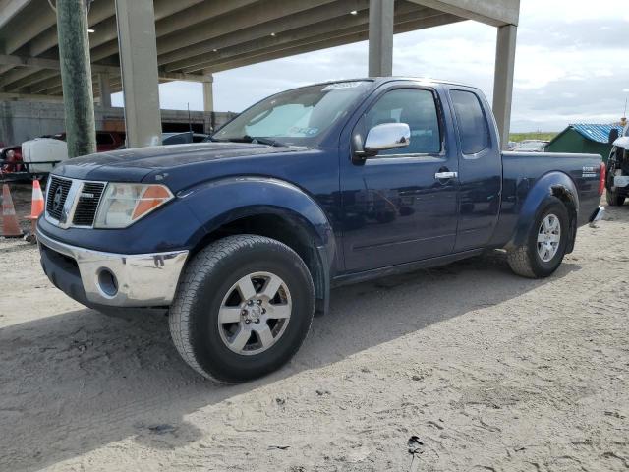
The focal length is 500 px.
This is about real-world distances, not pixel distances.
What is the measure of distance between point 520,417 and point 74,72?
19.3 feet

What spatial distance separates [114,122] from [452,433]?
2386 cm

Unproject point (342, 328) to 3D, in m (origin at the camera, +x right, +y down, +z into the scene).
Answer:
(0.21, 0.69, 3.73)

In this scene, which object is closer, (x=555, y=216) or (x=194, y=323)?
(x=194, y=323)

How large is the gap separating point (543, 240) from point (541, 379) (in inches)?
91.7

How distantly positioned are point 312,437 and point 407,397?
627 mm

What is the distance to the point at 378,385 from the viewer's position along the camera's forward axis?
112 inches

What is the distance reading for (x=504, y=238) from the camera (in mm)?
4527

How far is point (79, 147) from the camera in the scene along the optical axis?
19.8ft

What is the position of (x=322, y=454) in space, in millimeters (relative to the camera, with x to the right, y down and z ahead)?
(37, 976, 2242)

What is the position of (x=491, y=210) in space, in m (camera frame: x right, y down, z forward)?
(1.51, -0.21, 4.27)

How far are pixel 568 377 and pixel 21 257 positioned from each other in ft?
18.8

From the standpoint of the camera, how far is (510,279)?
5.00m

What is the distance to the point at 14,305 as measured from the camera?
165 inches

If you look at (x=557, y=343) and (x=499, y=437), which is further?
(x=557, y=343)

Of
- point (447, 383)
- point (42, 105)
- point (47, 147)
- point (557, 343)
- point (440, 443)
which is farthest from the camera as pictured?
point (42, 105)

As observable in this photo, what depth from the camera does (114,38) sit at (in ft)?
74.4

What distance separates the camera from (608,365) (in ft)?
10.2

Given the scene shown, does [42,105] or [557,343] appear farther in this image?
[42,105]

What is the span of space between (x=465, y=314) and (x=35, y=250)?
5.09 m

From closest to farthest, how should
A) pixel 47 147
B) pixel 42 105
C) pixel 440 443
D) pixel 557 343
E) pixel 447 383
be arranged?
pixel 440 443 → pixel 447 383 → pixel 557 343 → pixel 47 147 → pixel 42 105

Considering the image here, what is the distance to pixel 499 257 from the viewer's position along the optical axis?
593cm

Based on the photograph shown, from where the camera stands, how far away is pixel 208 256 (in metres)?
2.68
